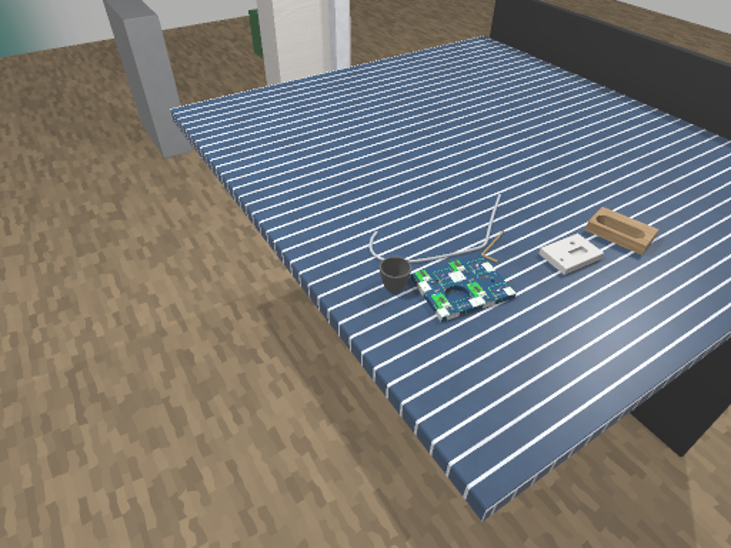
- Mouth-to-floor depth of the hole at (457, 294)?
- 0.9 centimeters
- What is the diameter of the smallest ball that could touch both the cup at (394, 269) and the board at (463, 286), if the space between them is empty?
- 0.9 centimeters
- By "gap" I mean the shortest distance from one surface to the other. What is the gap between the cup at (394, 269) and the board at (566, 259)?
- 22.1 centimeters
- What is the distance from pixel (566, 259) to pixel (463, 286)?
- 17.6 centimeters
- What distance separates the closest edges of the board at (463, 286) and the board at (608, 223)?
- 20.2 centimeters
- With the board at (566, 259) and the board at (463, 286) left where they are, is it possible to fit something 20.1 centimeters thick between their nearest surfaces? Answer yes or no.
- no
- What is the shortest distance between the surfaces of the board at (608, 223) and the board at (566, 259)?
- 3.3 centimeters
